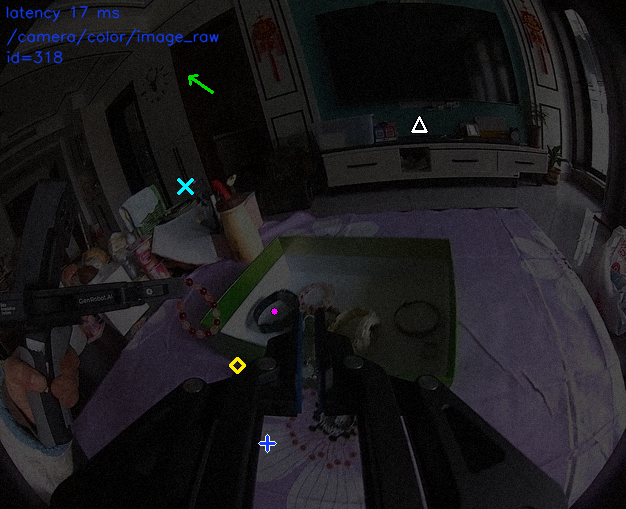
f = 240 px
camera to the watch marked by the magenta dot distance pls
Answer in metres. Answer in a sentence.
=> The distance between the camera and the watch marked by the magenta dot comes out to 0.36 m.
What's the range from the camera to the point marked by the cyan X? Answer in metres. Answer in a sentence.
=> The range from the camera to the point marked by the cyan X is 2.66 m.
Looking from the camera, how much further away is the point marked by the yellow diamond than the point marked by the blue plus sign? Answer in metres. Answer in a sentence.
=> The additional distance from the camera to the point marked by the yellow diamond, beyond the point marked by the blue plus sign, is 0.10 m.
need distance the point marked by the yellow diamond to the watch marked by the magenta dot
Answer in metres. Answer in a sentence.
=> The Euclidean distance from the point marked by the yellow diamond to the watch marked by the magenta dot measures 0.10 m.
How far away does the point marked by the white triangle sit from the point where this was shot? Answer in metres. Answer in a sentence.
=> Seen from the camera, the point marked by the white triangle lies at a depth of 1.68 m.
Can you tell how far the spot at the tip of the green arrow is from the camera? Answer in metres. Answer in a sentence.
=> Seen from the camera, the spot at the tip of the green arrow lies at a depth of 1.96 m.
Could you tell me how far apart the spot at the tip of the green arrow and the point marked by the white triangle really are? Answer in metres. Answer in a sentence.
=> The real-world distance between the spot at the tip of the green arrow and the point marked by the white triangle is approximately 2.53 m.
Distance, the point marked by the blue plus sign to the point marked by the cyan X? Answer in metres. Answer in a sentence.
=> distance from the point marked by the blue plus sign to the point marked by the cyan X is roughly 3.09 m
